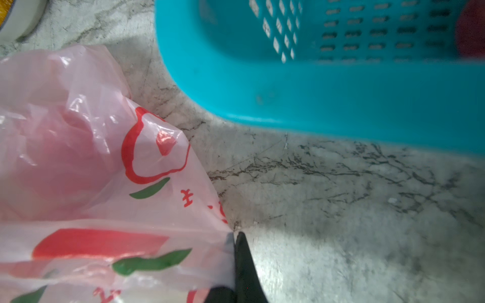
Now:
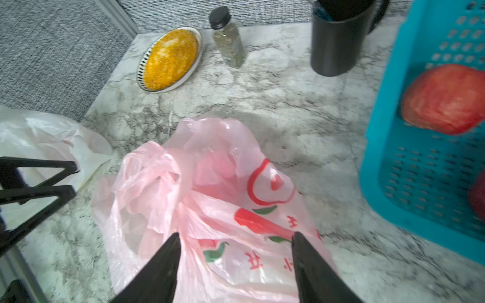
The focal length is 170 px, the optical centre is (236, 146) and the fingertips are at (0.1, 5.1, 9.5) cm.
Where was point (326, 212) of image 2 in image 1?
[239, 139]
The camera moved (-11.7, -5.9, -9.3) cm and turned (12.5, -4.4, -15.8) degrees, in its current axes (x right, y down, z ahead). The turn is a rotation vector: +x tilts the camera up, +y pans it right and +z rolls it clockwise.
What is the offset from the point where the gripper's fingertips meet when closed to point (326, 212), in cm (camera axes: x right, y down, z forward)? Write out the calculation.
Match in image 1: (239, 139)
Lens distortion: small
With the camera's turn undone = (239, 139) rotated by (-12.5, 4.4, 15.8) degrees = (249, 179)
Shift in x = 249 - 326 = -77 px
Pixels from centre = 249 - 236 = 13 px
Depth = (focal length * move right - pixels from centre * move ahead) / shift = (170 * (-11.7) - 13 * (-9.3)) / (-77) = (-1989 - (-120.9)) / (-77) = -1868.1 / (-77) = 24.3 cm
Right of the camera: about 12.9 cm
Down from the camera: about 8.9 cm
From the fingertips = (right, down, depth) - fingertips = (12.9, 8.9, 24.3) - (0.1, 5.1, 9.5) = (12.8, 3.8, 14.8) cm
Between the fingers? no
